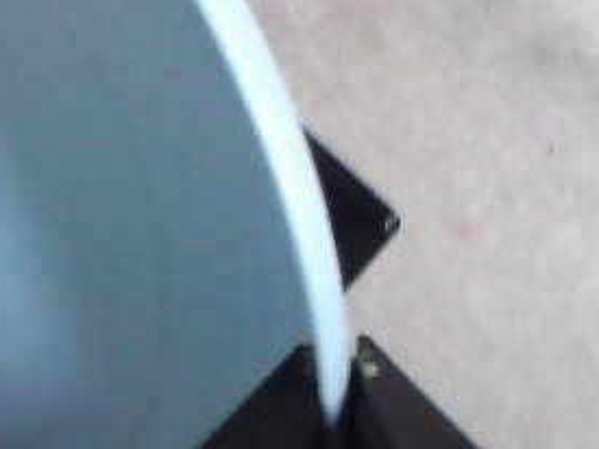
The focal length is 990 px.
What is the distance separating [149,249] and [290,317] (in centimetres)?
2.5

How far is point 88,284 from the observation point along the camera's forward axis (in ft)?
0.502

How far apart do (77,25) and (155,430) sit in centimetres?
6.2

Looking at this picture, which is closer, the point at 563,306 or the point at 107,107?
the point at 107,107

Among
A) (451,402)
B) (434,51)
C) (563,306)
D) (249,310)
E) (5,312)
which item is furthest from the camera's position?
(434,51)

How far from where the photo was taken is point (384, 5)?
1.613 feet

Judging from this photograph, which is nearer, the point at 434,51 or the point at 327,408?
the point at 327,408

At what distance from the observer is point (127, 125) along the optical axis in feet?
0.458

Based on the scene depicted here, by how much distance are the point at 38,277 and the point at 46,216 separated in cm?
1.1

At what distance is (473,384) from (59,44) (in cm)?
25.8

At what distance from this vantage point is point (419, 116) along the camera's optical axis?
1.470 ft

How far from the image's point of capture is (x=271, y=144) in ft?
0.380

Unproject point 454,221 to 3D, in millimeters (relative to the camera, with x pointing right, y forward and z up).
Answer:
(65, 415, 1)

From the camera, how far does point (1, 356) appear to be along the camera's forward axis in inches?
6.45

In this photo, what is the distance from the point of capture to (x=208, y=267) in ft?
0.462

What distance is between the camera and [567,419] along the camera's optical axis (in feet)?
1.226

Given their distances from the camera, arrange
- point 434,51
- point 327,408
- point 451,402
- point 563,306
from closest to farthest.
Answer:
point 327,408
point 451,402
point 563,306
point 434,51

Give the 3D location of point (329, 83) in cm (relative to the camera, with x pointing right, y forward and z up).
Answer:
(1.4, 43.5, 6.2)

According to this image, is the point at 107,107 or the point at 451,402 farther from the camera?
the point at 451,402

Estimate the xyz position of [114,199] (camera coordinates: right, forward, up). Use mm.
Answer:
(-27, 146, 4)

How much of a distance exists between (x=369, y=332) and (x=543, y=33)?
0.260m

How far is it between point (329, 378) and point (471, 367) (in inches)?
10.27

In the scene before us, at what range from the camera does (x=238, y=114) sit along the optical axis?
0.415 ft
